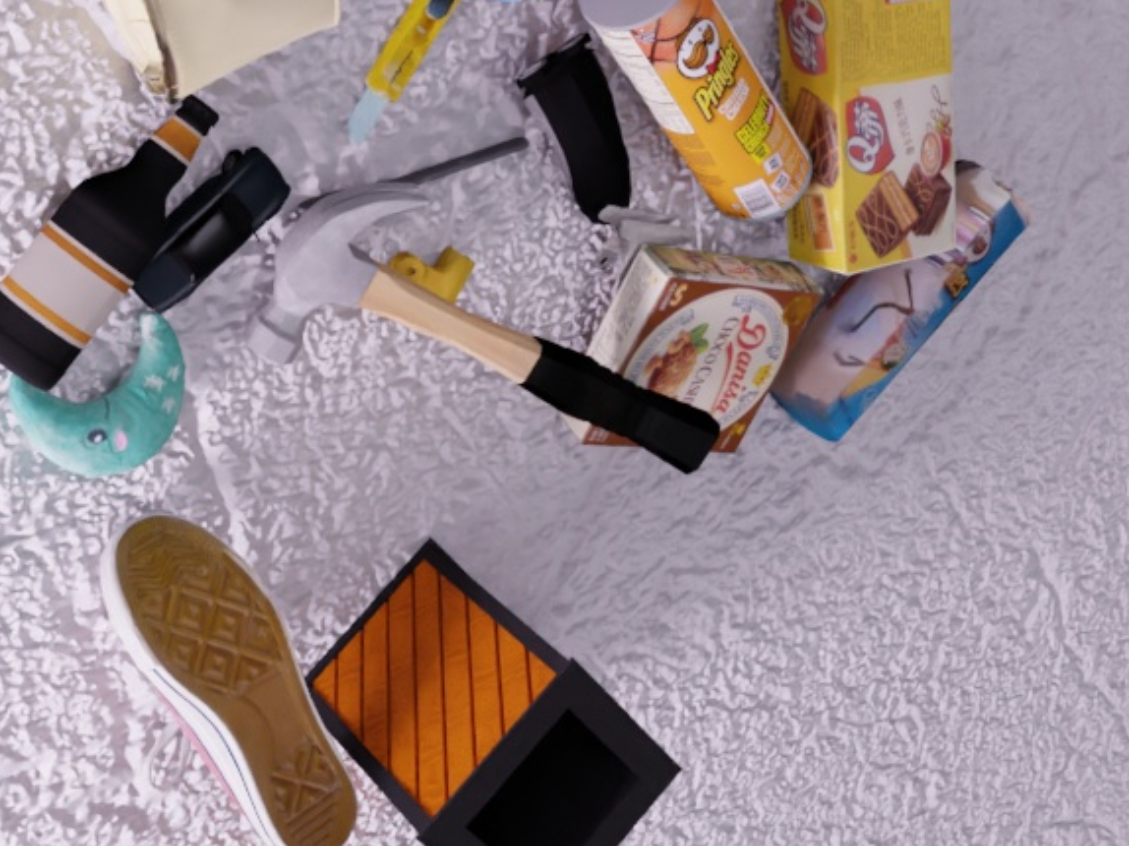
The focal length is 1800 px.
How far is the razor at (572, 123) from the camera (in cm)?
116.6
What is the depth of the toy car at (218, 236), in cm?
105.7
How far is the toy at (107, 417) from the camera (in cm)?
105.7
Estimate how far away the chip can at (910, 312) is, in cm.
134.1
